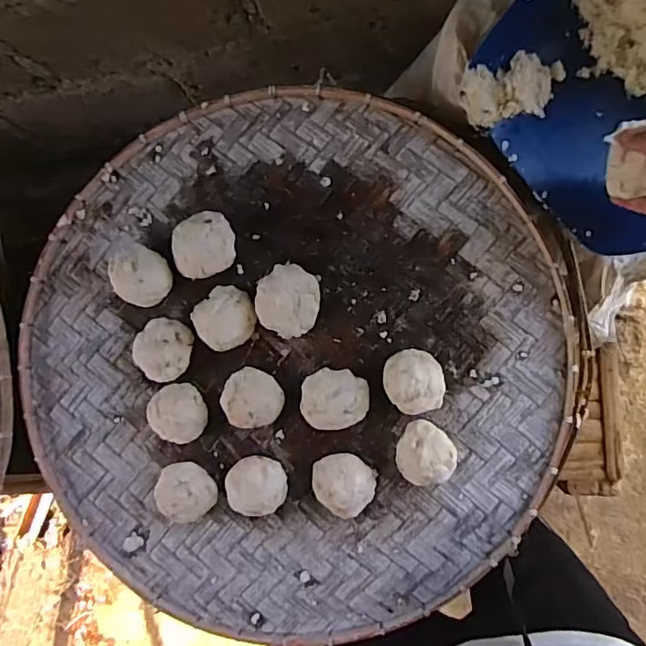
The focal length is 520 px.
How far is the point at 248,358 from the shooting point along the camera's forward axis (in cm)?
69.2

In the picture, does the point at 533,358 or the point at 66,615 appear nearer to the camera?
the point at 533,358

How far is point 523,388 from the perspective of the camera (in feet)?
2.11

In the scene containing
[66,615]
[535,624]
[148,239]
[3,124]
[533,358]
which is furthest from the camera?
[66,615]

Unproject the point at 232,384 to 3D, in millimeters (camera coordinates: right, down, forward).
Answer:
(-119, 81, 677)

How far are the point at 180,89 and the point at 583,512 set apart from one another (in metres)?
1.27

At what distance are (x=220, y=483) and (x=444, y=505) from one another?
29.6 centimetres

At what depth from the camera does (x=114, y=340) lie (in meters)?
0.73

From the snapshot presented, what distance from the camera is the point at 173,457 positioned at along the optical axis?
71.3 cm

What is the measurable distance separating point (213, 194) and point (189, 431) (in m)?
0.32

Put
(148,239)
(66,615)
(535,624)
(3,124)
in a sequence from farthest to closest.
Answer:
(66,615)
(3,124)
(148,239)
(535,624)

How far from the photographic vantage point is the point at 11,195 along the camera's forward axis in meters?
1.17

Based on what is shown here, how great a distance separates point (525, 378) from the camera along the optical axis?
25.30 inches

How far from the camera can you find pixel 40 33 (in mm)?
664

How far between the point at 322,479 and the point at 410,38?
0.65m

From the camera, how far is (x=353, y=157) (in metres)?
0.68

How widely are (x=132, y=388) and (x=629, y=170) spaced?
660mm

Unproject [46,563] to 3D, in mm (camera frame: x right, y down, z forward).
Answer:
(-798, 693, 1475)

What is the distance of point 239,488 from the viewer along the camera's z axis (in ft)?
2.13

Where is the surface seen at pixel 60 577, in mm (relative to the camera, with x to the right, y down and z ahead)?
(-756, 734, 1476)

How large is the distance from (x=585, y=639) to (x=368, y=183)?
22.17 inches

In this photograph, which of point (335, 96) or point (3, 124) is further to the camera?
point (3, 124)

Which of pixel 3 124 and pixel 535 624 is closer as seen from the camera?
pixel 535 624
